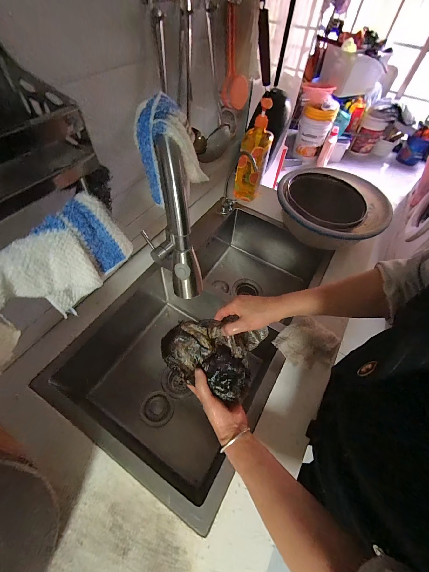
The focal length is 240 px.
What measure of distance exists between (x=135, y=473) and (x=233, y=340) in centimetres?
29.1

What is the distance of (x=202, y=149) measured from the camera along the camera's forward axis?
655 mm

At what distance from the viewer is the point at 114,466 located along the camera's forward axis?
1.425 feet

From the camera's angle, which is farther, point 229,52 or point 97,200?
point 229,52

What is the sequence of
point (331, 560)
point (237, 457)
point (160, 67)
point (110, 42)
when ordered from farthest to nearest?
point (160, 67) → point (110, 42) → point (237, 457) → point (331, 560)

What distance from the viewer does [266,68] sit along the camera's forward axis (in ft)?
2.459

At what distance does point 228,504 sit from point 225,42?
0.960 metres

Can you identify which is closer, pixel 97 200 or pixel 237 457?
pixel 97 200

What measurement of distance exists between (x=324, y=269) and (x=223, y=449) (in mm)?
566

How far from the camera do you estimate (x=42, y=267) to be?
30.0 cm

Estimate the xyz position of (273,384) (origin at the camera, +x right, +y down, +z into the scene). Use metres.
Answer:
(0.129, 0.216, 0.532)

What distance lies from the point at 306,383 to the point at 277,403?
0.254ft

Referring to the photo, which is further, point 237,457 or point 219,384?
point 219,384

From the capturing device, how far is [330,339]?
0.579m

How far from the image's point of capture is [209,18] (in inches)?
20.52

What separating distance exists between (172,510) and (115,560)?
0.098m

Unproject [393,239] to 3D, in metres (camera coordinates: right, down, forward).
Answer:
(1.402, -0.366, 1.896)

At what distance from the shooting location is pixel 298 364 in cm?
54.7

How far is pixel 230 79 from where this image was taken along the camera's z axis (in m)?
0.639

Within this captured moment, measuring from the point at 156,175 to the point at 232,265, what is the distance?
0.698 meters

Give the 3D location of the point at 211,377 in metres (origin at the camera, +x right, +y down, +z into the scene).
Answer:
(-0.006, 0.167, 0.446)

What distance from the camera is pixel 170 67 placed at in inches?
20.72

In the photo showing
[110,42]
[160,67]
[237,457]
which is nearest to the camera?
[237,457]
